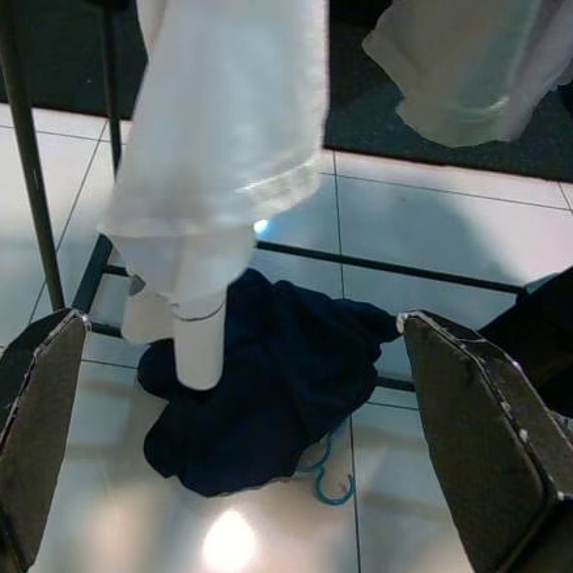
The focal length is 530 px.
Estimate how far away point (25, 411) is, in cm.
7.7
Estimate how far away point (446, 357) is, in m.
0.091
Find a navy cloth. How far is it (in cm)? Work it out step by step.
Pixel: (301, 348)
Edges: (158, 472), (331, 299)
Size in pixels = sqrt((331 - 158)**2 + (472 - 299)**2) = 245 px
Real size ~ 37.2 cm
Depth = focal length * real size / size in pixels = 530 * 37.2 / 245 = 80.5 cm
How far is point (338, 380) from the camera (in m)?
0.771
